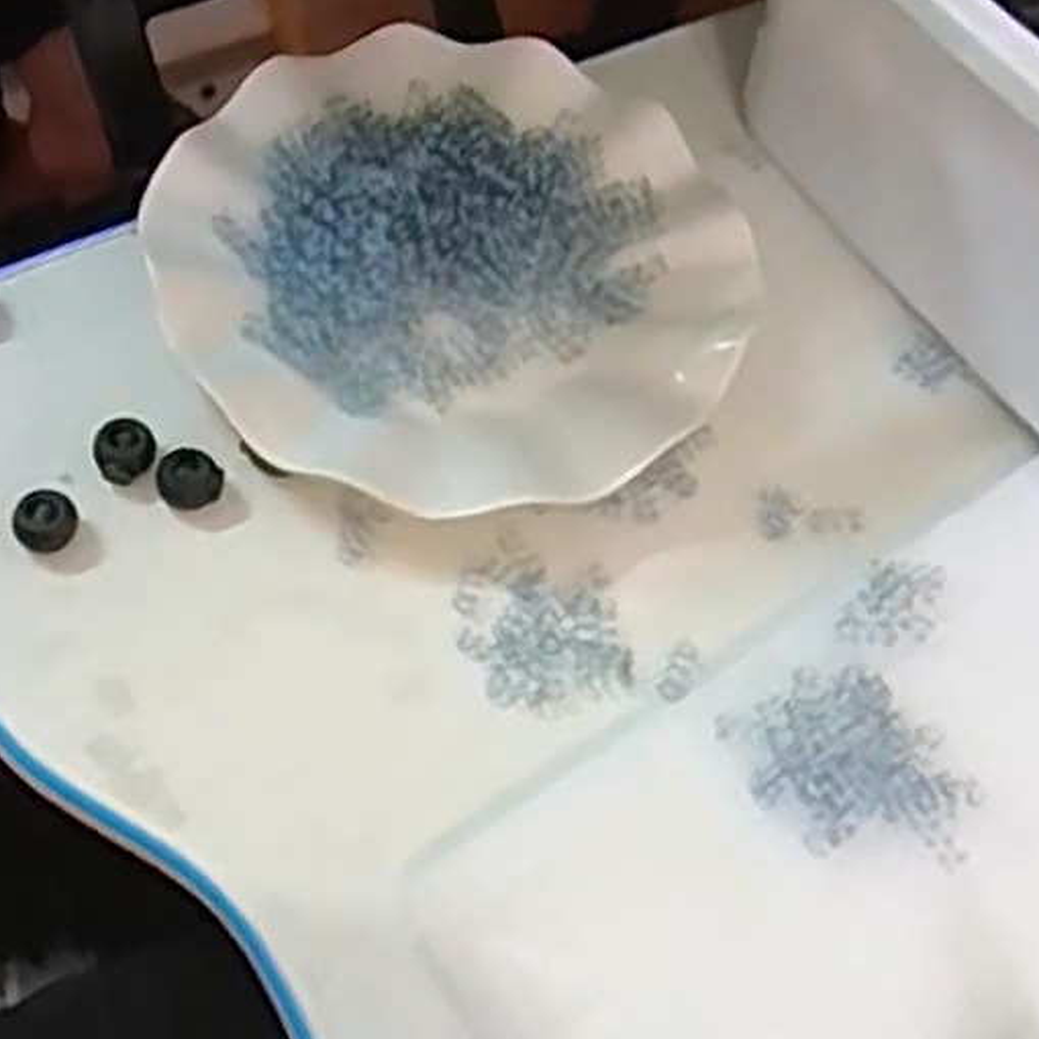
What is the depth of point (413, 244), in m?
0.449
